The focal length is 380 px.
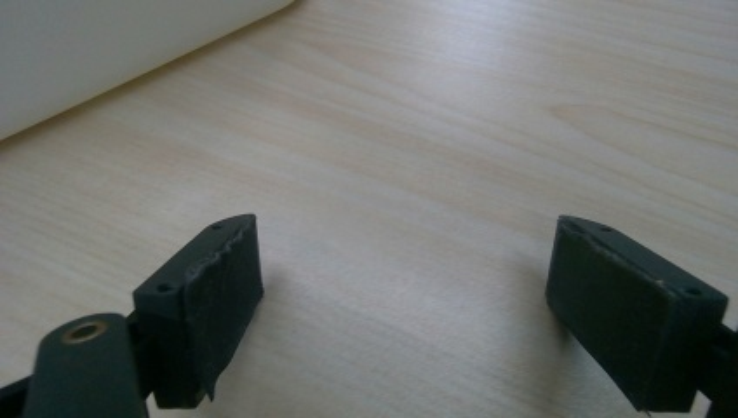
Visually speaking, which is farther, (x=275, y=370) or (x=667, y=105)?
(x=667, y=105)

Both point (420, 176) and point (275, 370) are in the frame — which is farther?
point (420, 176)

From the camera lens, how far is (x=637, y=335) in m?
0.07

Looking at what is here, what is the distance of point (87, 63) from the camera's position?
0.448 feet

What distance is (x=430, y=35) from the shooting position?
6.34 inches

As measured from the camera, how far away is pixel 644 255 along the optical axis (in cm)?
7.0

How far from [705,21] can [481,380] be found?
7.33 inches

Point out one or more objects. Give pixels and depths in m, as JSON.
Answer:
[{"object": "white tub", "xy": [87, 53], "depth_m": 0.135}]

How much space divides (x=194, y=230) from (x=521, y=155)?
111 millimetres

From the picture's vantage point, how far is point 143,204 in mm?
122

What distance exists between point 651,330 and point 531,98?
4.08 inches

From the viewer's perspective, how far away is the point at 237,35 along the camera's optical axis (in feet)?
0.53

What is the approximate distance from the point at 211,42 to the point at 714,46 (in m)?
0.21

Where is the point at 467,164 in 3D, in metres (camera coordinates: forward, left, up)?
(0.129, -0.034, 0.015)

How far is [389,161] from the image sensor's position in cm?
13.0

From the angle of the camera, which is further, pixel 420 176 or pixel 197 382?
pixel 420 176

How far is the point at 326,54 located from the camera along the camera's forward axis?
15.5cm

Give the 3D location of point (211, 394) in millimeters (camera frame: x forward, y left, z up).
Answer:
(67, 28, -33)
